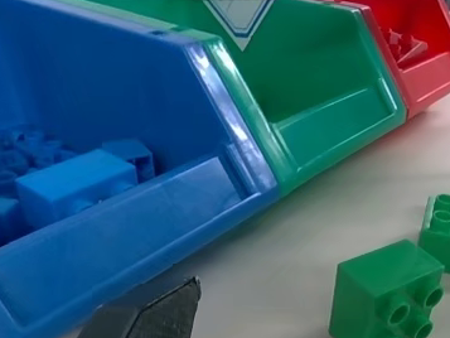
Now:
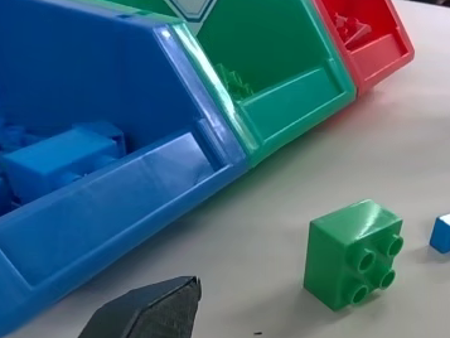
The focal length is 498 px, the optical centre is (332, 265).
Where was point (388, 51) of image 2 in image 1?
[445, 69]
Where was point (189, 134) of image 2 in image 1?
[216, 159]
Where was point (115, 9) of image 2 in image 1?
[150, 25]
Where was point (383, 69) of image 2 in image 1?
[438, 90]
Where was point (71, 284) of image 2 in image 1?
[68, 324]
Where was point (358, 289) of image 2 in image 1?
out of view
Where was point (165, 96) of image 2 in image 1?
[195, 117]
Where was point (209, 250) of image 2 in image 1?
[232, 283]
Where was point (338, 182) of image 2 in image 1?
[380, 211]
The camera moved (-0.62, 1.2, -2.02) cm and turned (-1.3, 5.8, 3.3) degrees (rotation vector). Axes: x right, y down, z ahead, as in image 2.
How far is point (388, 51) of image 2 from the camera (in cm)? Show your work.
Match in image 1: (445, 69)
Lens distortion: small
With the camera's turn undone = (445, 69) rotated by (1.3, -5.8, -3.3) degrees = (382, 54)
Shift in x = 382 − 388 = -6 px, too small to triangulate
Estimated depth ≈ 36.3 cm
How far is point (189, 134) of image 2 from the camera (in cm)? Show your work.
Match in image 1: (216, 159)
Lens distortion: small
With the camera's turn undone = (216, 159) rotated by (1.3, -5.8, -3.3) degrees = (154, 152)
Shift in x = 154 − 189 = -35 px
Pixels from centre = 154 − 332 = -178 px
Depth = (focal length × move right − pixels from centre × move ahead) ÷ shift = (498 × (-0.62) − (-178) × (-2.02)) ÷ (-35) = (-308.76 − 359.56) ÷ (-35) = -668.32 ÷ (-35) = 19.1 cm
